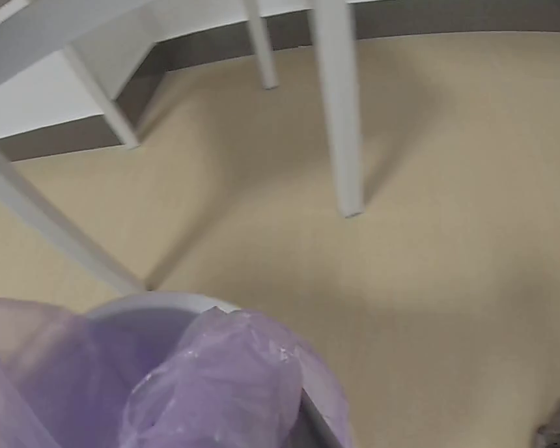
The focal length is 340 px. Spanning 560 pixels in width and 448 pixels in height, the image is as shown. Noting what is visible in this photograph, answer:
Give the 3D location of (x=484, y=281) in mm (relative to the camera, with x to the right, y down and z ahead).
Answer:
(255, 73, 383)

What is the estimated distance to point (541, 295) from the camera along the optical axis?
1.161ft

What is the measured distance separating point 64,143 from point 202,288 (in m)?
0.570

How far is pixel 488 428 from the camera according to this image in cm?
29.7

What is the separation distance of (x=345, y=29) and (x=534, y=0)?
68.4 cm

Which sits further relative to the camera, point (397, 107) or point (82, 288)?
point (397, 107)

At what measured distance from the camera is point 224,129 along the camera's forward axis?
650 mm

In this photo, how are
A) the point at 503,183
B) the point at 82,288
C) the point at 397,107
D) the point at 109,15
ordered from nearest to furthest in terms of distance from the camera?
the point at 109,15
the point at 503,183
the point at 82,288
the point at 397,107

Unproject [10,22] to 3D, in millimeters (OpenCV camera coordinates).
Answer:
(-181, -135, 164)

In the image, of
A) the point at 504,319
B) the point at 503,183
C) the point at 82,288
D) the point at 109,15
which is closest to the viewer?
the point at 109,15

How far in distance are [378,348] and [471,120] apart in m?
0.412

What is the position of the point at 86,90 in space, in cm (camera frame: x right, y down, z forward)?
(-36.9, -25.4, 55.9)

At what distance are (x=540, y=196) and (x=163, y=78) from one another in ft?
2.884

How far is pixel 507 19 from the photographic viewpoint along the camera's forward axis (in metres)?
0.611

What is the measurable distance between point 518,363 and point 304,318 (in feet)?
0.850

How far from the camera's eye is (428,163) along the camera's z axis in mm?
496

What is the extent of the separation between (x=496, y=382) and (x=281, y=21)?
2.578 ft

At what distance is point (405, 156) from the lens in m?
0.513

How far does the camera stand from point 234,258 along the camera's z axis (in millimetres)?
482

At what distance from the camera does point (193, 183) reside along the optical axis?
585 millimetres

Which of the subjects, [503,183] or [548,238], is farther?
[503,183]

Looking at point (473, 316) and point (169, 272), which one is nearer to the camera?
point (473, 316)

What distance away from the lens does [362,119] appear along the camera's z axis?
0.580m
